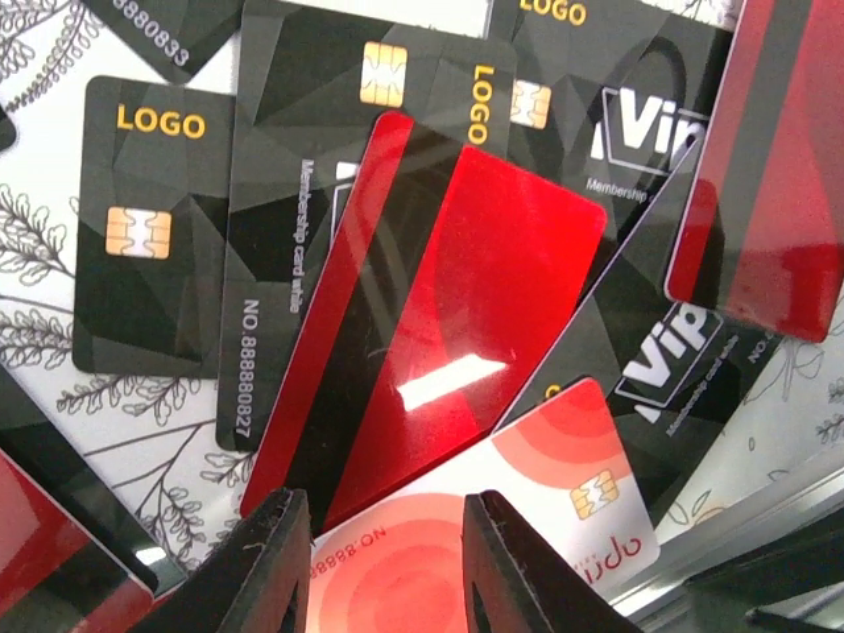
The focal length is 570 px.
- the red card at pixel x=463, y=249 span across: 0.05 m
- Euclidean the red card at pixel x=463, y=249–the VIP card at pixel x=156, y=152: 0.06 m
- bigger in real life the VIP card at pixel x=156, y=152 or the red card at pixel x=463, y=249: the red card
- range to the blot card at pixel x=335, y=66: 0.11 m
